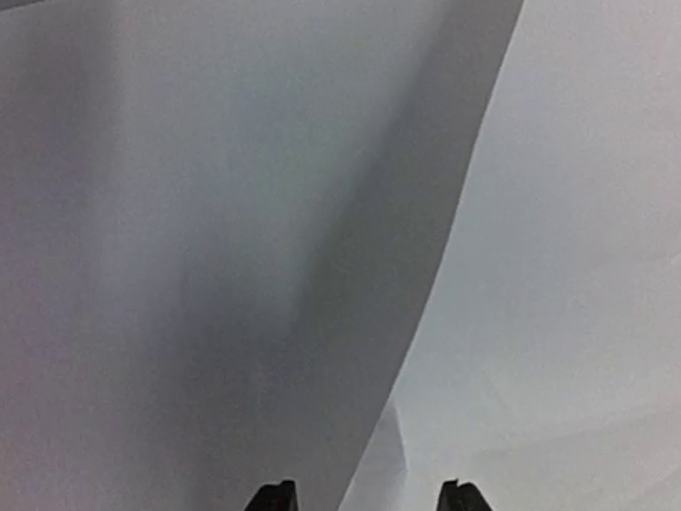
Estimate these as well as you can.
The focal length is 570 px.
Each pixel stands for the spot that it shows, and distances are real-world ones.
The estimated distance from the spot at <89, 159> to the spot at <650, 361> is 20.0 cm.
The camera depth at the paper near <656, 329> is 18.2 cm.
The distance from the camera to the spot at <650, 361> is 17.9 cm.
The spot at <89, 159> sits 16.3 cm from the camera.
